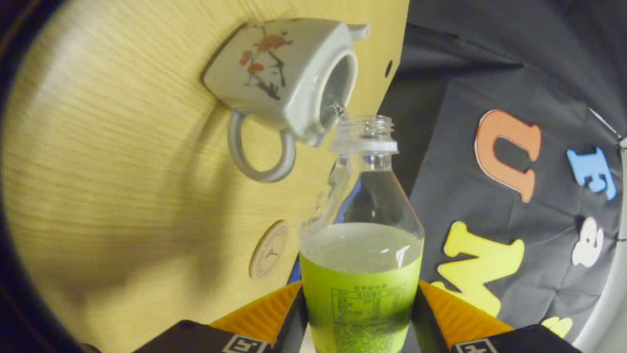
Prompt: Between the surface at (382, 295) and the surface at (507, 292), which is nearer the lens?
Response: The surface at (382, 295) is nearer the lens.

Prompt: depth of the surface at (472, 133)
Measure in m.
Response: Maybe 0.689m.

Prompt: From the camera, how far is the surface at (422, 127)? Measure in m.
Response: Its depth is about 0.715m.

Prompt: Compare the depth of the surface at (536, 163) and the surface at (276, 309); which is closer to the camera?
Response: The closer one is the surface at (276, 309).

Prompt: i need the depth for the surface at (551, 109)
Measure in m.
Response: About 0.665m.

